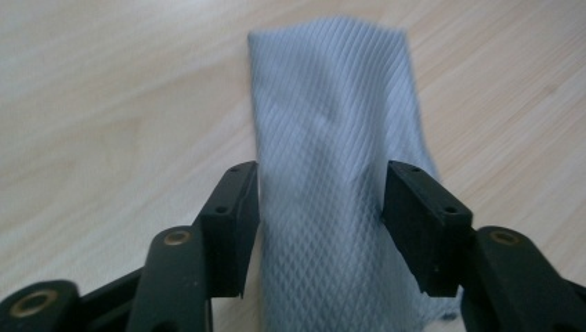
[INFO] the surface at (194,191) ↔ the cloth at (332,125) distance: 62 mm
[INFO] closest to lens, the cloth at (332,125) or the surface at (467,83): the cloth at (332,125)
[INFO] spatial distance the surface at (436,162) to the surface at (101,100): 150 mm
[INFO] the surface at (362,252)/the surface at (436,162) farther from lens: the surface at (436,162)
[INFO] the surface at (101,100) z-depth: 131 mm
